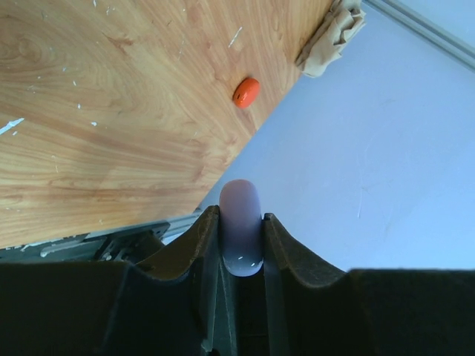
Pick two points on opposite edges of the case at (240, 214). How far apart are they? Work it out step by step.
Physical span ≈ 4.6 cm
Endpoints: (239, 179), (243, 276)
Apparent span = sqrt((243 - 239)^2 + (276 - 179)^2) = 97 px
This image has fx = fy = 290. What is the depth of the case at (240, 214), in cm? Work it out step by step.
Distance from the camera = focal length * physical span / apparent span = 290 * 4.6 / 97 = 13.8 cm
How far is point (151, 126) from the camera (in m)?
0.312
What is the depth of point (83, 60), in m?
0.192
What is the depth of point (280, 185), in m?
0.783
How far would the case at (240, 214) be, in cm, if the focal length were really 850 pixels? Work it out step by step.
Distance from the camera = focal length * physical span / apparent span = 850 * 4.6 / 97 = 40.3 cm
